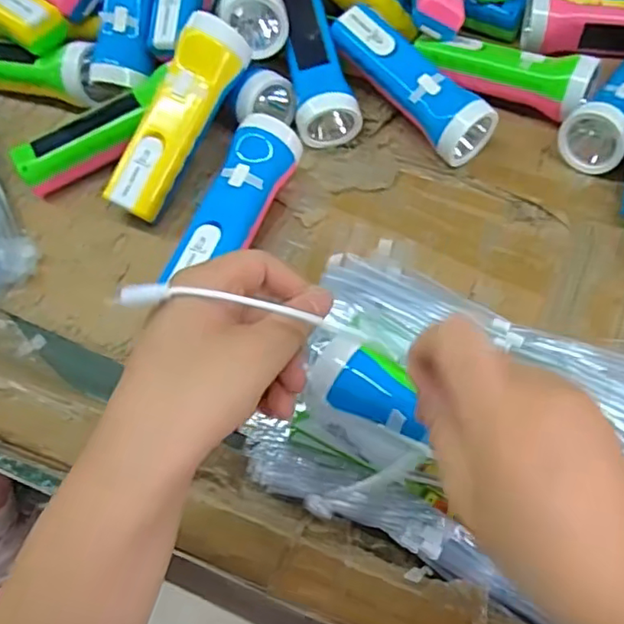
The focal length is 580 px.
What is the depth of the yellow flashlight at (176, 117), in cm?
45.4
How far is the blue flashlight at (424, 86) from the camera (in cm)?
49.5
